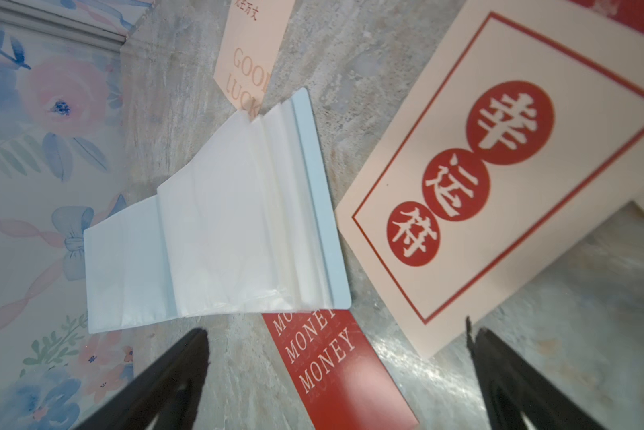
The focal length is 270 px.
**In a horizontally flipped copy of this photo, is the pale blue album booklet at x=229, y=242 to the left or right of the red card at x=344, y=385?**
Right.

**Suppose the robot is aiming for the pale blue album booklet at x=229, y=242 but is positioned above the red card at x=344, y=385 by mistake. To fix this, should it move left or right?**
Left.

